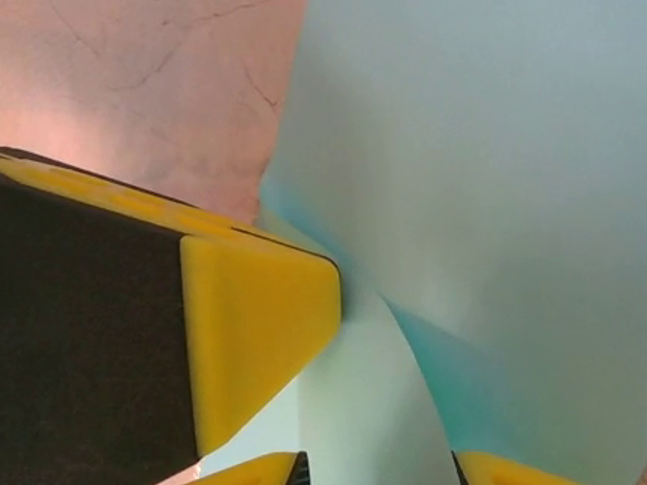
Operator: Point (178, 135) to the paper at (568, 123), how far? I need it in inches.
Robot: About 4.2 inches apart.
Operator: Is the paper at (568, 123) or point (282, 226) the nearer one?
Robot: The paper at (568, 123) is closer to the camera.
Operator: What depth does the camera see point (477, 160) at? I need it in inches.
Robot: 3.9 inches from the camera.
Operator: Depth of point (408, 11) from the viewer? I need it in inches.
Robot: It's about 4.2 inches away.
